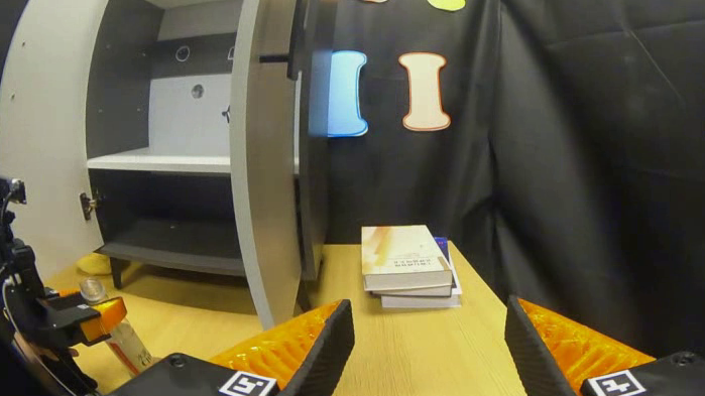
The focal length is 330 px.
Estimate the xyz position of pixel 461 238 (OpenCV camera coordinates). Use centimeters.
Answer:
(39.6, 17.7, 111.1)

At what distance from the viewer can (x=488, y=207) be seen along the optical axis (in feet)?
3.466

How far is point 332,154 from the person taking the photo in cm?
96.2

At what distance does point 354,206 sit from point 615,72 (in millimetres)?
897

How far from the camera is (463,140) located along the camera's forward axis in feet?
3.459

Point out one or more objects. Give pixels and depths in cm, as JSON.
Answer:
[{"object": "table", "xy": [387, 382], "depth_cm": 44.3}]

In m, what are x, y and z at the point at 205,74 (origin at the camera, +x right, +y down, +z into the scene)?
(-0.422, -0.356, 0.732)

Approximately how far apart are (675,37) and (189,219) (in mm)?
1309

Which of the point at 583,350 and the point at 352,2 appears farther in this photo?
the point at 352,2

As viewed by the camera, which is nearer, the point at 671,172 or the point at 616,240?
the point at 671,172

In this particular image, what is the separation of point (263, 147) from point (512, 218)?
93.2cm

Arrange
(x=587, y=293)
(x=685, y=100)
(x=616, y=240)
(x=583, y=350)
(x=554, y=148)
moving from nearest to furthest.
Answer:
(x=583, y=350) → (x=685, y=100) → (x=616, y=240) → (x=587, y=293) → (x=554, y=148)

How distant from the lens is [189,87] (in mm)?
739

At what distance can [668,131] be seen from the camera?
1.339 feet

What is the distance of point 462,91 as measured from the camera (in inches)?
40.10

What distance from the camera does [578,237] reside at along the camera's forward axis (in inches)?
28.18

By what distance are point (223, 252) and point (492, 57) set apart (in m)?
1.136

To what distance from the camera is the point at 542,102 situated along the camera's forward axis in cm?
80.6
